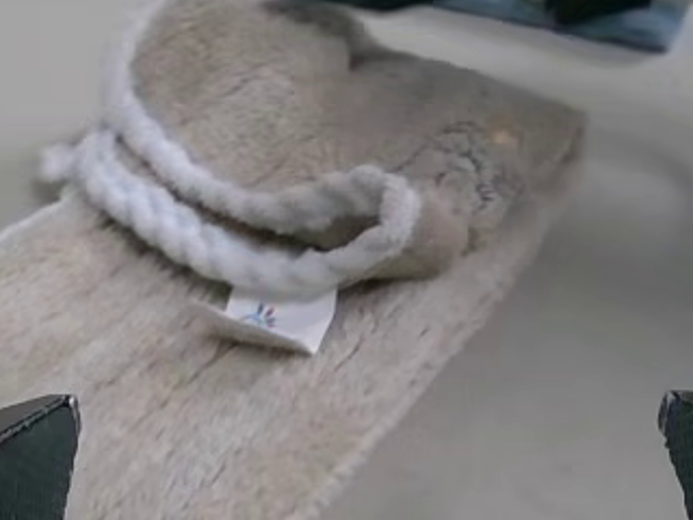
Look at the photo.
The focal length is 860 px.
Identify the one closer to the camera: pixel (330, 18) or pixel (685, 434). pixel (685, 434)
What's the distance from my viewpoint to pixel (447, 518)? 15.9 cm
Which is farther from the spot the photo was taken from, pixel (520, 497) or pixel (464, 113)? pixel (464, 113)
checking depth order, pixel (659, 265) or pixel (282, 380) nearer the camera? pixel (282, 380)
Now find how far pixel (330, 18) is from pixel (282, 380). 11.8 cm
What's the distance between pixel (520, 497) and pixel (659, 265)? 10.9 cm
